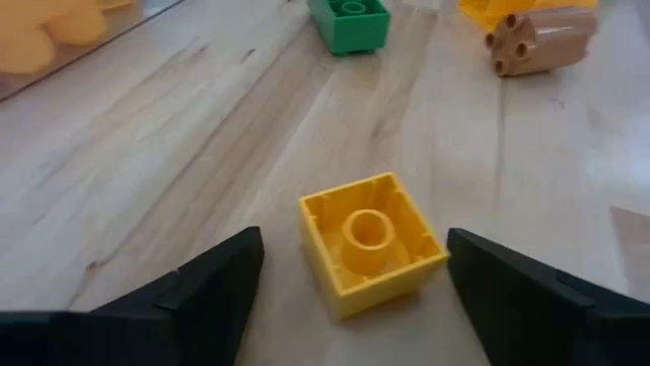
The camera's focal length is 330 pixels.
(1) What's the distance to point (540,156) from the camera position? In inches, please.
Solution: 5.8 in
(2) Point (347,236) closer than 3 in to the lens? Return a boolean.
Solution: false
(3) Distance of point (521,34) from camera < 4 in? Return a boolean.
Solution: false
(4) What's the depth of point (277,101) in this frame? In inches, please.
Solution: 6.4 in
(5) Is point (599,128) further away from the camera than point (458,179)? Return a boolean.
Solution: true
(6) Find the distance between point (455,236) and the camera. In inches, please.
Solution: 4.0 in
